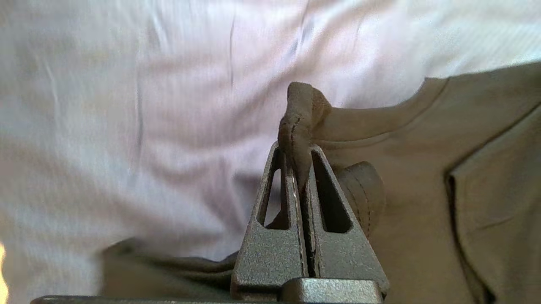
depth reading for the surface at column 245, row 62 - 22.4 centimeters
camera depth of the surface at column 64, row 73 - 18.6 centimeters
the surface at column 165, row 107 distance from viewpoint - 19.5 centimeters
